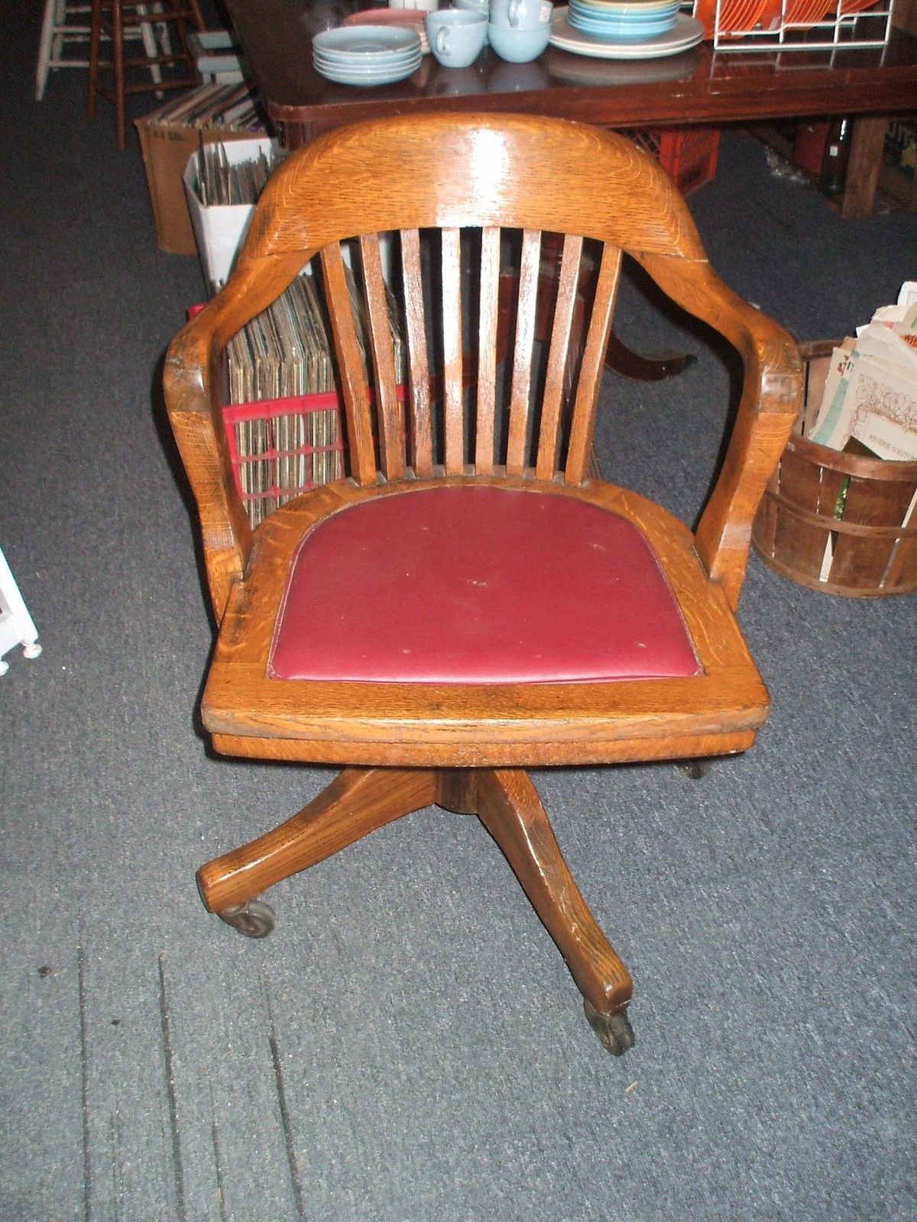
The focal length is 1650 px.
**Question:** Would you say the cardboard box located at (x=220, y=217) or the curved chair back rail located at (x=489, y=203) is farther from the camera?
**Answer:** The cardboard box is deeper.

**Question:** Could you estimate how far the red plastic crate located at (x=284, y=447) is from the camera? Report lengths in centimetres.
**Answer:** It's roughly 228.6 centimetres from the lens.

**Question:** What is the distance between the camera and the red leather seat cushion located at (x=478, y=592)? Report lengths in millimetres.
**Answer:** 1628 millimetres, roughly.

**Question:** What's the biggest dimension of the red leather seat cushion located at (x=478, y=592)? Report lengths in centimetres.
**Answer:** 37.9 centimetres or so.

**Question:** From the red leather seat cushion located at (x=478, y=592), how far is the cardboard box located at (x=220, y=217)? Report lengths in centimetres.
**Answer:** Roughly 108.3 centimetres.

